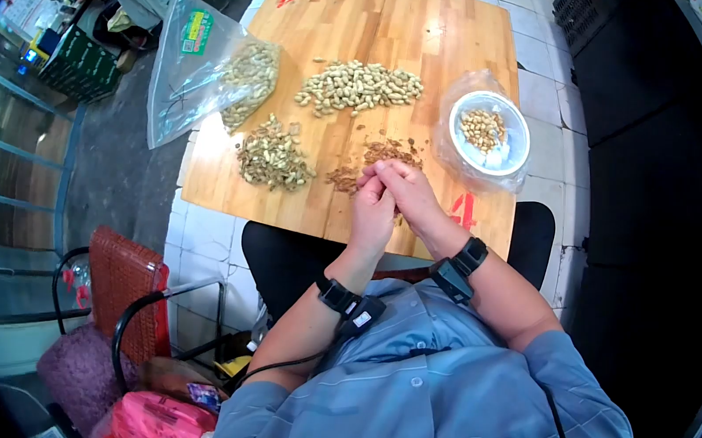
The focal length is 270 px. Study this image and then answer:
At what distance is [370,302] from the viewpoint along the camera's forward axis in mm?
369

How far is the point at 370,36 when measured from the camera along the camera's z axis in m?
0.582

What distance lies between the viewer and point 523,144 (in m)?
0.448

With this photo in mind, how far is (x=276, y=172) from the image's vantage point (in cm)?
54.7

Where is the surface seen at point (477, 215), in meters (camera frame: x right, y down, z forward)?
(0.265, -0.004, 0.523)

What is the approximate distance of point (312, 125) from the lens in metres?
0.567

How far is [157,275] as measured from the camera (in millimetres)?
727

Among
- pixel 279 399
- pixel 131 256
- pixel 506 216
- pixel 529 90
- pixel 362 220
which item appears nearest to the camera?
pixel 279 399

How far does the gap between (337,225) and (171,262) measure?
4.021 ft

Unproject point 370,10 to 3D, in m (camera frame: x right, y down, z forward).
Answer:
(0.046, -0.582, 0.589)

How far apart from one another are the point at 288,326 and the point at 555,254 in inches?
48.74

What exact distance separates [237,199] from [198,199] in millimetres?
121

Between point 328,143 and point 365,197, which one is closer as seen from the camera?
point 365,197

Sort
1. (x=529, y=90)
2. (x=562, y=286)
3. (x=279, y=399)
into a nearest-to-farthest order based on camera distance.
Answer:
1. (x=279, y=399)
2. (x=562, y=286)
3. (x=529, y=90)

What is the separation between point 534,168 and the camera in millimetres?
1080

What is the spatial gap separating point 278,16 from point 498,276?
2.820 ft

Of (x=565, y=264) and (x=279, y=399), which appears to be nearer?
(x=279, y=399)

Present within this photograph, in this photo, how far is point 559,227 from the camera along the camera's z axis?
3.365 feet

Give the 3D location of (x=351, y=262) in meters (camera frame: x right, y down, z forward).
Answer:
(0.001, 0.062, 0.378)

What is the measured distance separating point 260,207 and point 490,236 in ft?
1.640

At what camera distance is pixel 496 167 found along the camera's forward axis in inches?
19.00

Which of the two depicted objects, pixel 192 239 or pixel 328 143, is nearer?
pixel 328 143

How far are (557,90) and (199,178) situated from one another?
5.855 ft
